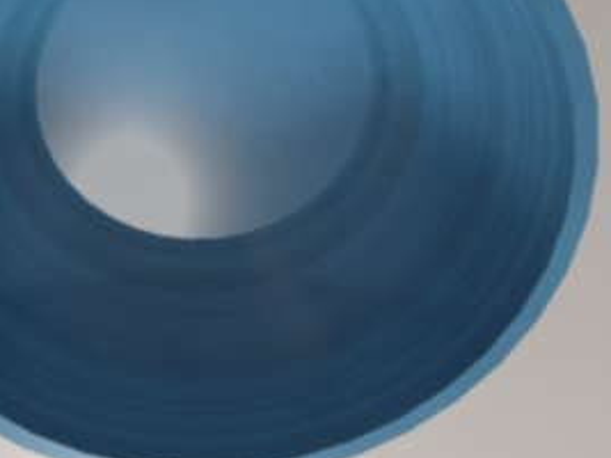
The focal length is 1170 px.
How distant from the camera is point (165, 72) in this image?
0.170 m

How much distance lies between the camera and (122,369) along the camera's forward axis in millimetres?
178

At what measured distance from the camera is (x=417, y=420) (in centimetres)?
17.2

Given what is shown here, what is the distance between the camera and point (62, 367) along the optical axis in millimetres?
173

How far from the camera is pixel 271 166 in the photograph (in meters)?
0.181

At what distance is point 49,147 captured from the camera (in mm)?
174

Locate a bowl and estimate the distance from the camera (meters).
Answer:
(213, 149), 0.178 meters
